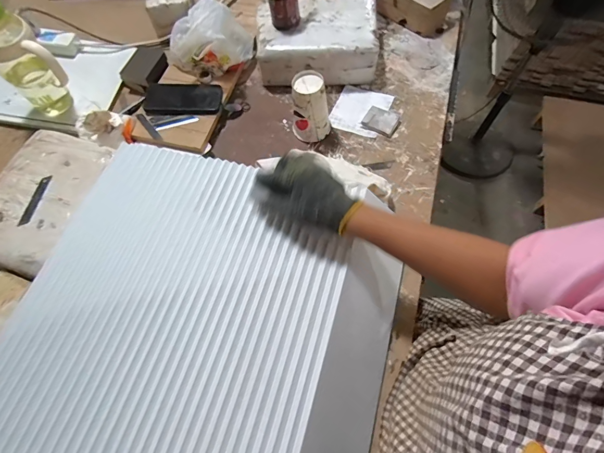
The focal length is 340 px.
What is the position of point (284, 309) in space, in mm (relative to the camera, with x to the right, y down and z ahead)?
(-26, 122, 501)

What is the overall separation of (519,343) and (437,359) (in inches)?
6.98

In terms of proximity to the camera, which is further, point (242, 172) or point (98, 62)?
point (98, 62)

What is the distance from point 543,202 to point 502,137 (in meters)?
0.36

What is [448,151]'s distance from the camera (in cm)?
152.9

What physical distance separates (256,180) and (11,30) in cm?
57.0

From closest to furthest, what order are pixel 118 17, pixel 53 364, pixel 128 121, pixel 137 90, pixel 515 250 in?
pixel 515 250 < pixel 53 364 < pixel 128 121 < pixel 137 90 < pixel 118 17

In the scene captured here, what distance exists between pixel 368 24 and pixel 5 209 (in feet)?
2.62

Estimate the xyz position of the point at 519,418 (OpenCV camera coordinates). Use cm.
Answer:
(12.6, 11.1, 19.7)

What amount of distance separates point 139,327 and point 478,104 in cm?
182.9

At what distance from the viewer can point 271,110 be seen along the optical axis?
0.79 m

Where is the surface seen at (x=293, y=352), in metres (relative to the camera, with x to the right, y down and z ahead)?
(-0.011, 0.175, 0.472)

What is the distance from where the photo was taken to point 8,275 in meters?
0.57

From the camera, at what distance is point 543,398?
18.7 centimetres

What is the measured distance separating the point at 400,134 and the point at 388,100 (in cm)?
9.5

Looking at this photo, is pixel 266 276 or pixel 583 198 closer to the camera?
pixel 266 276

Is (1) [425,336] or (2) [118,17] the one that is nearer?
(1) [425,336]

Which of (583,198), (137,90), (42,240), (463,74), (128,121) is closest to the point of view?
(42,240)

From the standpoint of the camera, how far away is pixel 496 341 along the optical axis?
253mm

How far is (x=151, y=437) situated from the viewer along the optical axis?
451 mm

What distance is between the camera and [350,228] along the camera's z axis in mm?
456

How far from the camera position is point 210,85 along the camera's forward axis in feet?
2.59

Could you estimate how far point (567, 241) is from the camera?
0.35 metres
